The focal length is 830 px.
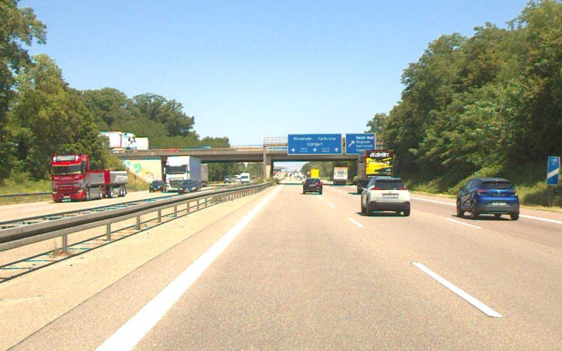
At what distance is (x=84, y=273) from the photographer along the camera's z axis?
1374cm

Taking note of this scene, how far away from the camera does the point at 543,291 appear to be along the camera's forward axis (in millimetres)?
11668

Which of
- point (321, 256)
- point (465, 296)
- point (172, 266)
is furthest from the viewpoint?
point (321, 256)

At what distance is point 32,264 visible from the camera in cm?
1533

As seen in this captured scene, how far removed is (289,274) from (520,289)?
3660 millimetres

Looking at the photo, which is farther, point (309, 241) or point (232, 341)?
point (309, 241)

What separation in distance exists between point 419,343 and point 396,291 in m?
3.68

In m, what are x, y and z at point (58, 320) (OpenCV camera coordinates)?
(-2.41, 1.51, 9.15)

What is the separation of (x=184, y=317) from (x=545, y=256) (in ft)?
33.0

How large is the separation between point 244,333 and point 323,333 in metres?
0.80

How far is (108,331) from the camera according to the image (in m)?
8.54

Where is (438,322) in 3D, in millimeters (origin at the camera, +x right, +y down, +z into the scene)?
(1694, 1514, 8930)

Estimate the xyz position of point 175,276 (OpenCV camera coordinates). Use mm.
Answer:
(-1670, 1524, 13289)

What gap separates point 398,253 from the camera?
56.6 ft

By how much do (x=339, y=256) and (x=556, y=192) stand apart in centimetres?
3778

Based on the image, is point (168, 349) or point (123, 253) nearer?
point (168, 349)

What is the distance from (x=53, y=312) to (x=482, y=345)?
4953mm

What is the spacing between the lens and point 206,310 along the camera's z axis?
983 cm

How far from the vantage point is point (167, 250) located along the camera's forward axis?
17.9m

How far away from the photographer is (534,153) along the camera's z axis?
6582cm

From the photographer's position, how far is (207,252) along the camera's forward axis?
56.6 feet

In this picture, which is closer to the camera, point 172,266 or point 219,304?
point 219,304

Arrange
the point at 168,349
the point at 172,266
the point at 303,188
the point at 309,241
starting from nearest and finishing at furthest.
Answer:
the point at 168,349 → the point at 172,266 → the point at 309,241 → the point at 303,188
